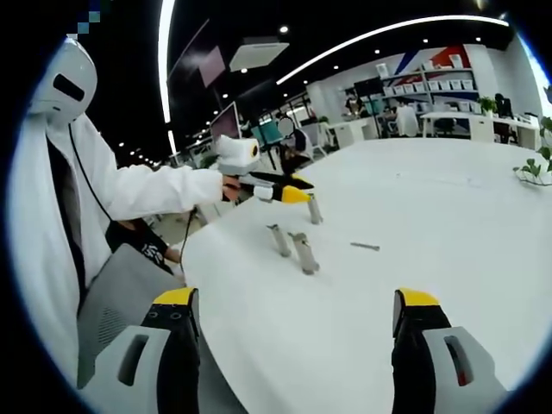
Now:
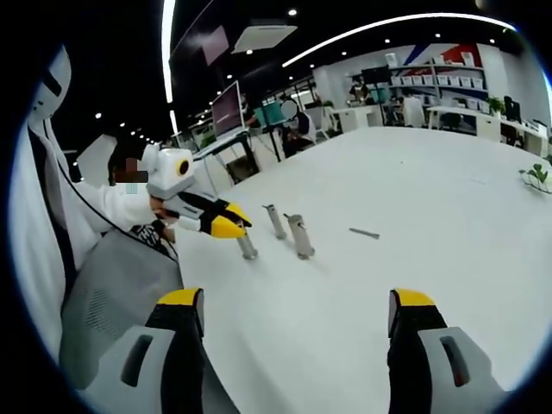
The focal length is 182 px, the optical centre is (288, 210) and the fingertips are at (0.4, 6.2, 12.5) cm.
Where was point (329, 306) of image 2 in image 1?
[334, 316]
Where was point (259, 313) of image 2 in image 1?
[266, 325]
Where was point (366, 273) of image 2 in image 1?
[368, 283]
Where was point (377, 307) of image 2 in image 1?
[380, 315]
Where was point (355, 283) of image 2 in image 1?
[359, 293]
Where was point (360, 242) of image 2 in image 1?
[362, 254]
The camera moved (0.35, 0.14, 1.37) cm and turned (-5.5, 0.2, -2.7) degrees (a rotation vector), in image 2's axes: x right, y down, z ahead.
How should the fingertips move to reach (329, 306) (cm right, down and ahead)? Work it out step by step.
Same point in image 1: (334, 316)
Lens distortion: too large to triangulate
Depth by eye ≈ 18.1 cm
Right of the camera ≈ 4.6 cm
Down from the camera ≈ 10.8 cm
From the fingertips = (right, down, depth) − fingertips = (4.6, 10.8, 18.1) − (0.4, 6.2, 12.5) = (4.2, 4.6, 5.6) cm
Would the fingertips close on that exact spot? no
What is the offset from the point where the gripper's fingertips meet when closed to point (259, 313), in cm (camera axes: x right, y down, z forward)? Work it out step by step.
Same point in image 1: (266, 325)
Lens distortion: too large to triangulate
Depth by eye ≈ 19.7 cm
Right of the camera ≈ -3.6 cm
Down from the camera ≈ 12.7 cm
From the fingertips = (right, down, depth) − fingertips = (-3.6, 12.7, 19.7) − (0.4, 6.2, 12.5) = (-4.0, 6.5, 7.2) cm
Would the fingertips close on that exact spot? no
